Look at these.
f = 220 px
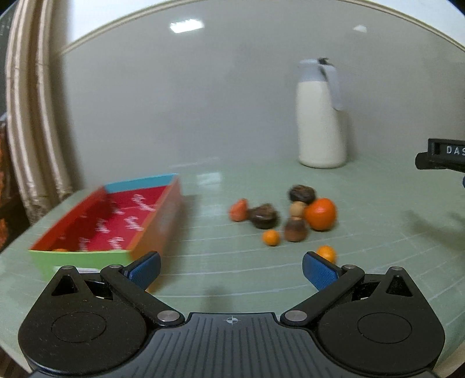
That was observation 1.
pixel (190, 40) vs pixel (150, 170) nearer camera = pixel (190, 40)
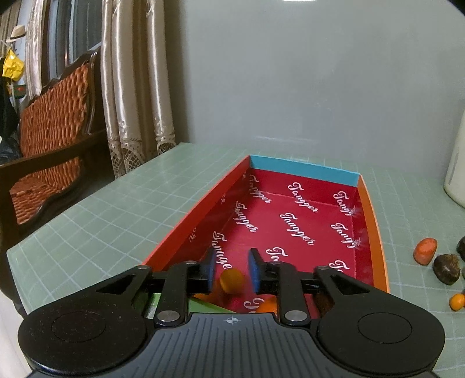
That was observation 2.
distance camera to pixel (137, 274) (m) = 0.084
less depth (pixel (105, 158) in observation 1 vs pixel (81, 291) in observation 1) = pixel (81, 291) in observation 1
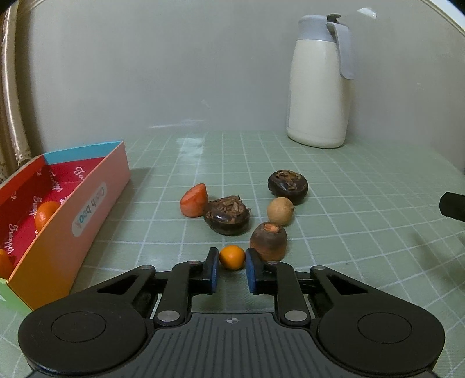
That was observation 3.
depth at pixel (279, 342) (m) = 0.049
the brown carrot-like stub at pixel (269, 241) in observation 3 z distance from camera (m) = 0.159
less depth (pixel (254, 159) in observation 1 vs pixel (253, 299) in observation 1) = pixel (253, 299) in observation 1
